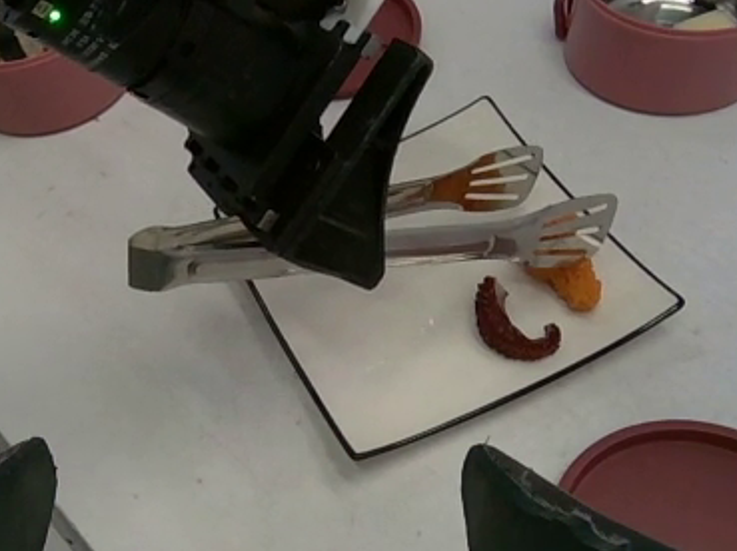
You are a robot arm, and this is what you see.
Q1. Operator check: the square plate located at <396, 368> left or right of TCP?
A1. Right

Q2. If the hand keeps moving straight where it points, how far until the fingertips are level with the red disc lid located at <712, 492>? A rough figure will do. Write numbers in words.
A2. One hundred twenty-seven millimetres

Q3. I need to line up with the red disc lid located at <712, 492>. How far sideways? A rough figure will do. Write numbers in words.
A3. Right by two hundred twenty-five millimetres

Q4. how far ahead of the gripper tips is the square plate located at <396, 368> along its axis
A rough figure will do. Write numbers in words.
A4. Two hundred fourteen millimetres

